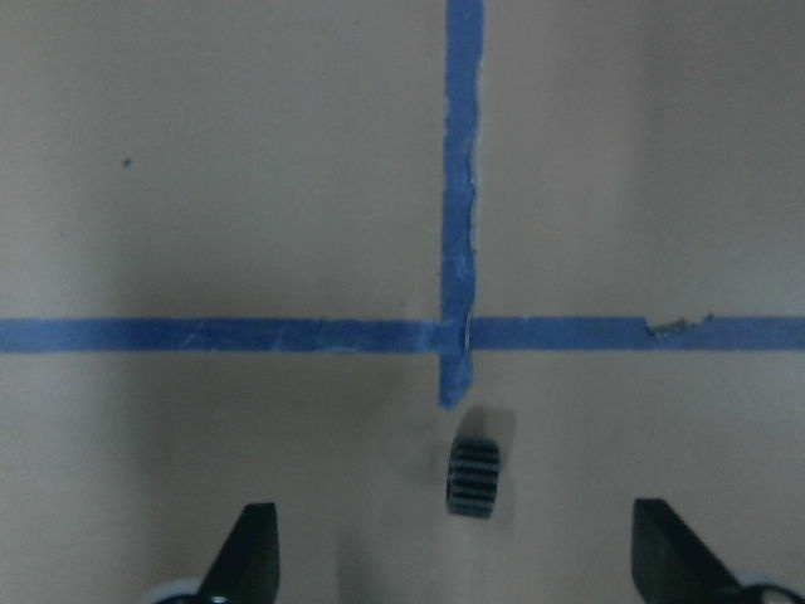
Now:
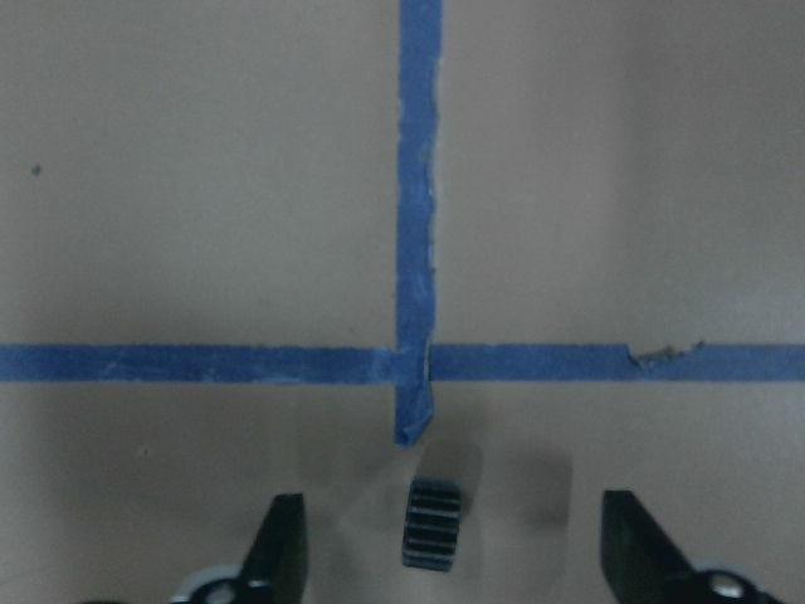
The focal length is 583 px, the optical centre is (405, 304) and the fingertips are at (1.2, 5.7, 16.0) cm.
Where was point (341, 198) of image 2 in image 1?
[394, 186]
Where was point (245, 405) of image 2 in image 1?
[308, 372]
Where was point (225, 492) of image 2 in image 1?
[290, 450]
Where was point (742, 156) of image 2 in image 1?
[747, 147]
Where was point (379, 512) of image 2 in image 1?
[425, 467]
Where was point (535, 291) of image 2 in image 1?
[563, 270]
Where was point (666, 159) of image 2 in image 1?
[679, 150]
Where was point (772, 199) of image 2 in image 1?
[774, 186]
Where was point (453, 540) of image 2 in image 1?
[493, 489]
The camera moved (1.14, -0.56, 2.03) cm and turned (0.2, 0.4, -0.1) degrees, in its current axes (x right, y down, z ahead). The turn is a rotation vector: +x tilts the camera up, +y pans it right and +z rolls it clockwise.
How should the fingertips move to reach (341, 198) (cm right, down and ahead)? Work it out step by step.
Match in image 1: (394, 186)
Lens distortion: small
Corrected for the turn = (394, 186) rotated by (-0.2, -0.4, 0.1) degrees = (390, 188)
Shift in x = 390 - 341 = 49 px
Pixels from centre = 390 - 405 = -15 px
Depth = (focal length * move right - pixels from centre * move ahead) / shift = (583 * 1.14 - (-15) * 2.03) / 49 = (664.62 - (-30.45)) / 49 = 695.07 / 49 = 14.2 cm
Right of the camera = (x - centre x) * depth / focal length = (341 - 405) * 14.2 / 583 = -1.6 cm
Down from the camera = (y - centre y) * depth / focal length = (198 - 304) * 14.2 / 583 = -2.6 cm
Offset = (right, down, depth) - fingertips = (-1.6, -2.6, 14.2) - (1.2, 5.7, 16.0) = (-2.8, -8.3, -1.8) cm
Would closing now pinch that exact spot? no
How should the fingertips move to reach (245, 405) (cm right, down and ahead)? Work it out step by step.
Match in image 1: (308, 372)
Lens distortion: small
Corrected for the turn = (308, 372) rotated by (-0.2, -0.4, 0.1) degrees = (304, 374)
Shift in x = 304 - 245 = 59 px
Pixels from centre = 304 - 405 = -101 px
Depth = (focal length * move right - pixels from centre * move ahead) / shift = (583 * 1.14 - (-101) * 2.03) / 59 = (664.62 - (-205.03)) / 59 = 869.65 / 59 = 14.7 cm
Right of the camera = (x - centre x) * depth / focal length = (245 - 405) * 14.7 / 583 = -4.0 cm
Down from the camera = (y - centre y) * depth / focal length = (405 - 304) * 14.7 / 583 = 2.5 cm
Offset = (right, down, depth) - fingertips = (-4.0, 2.5, 14.7) - (1.2, 5.7, 16.0) = (-5.2, -3.2, -1.3) cm
Would closing now pinch that exact spot? no
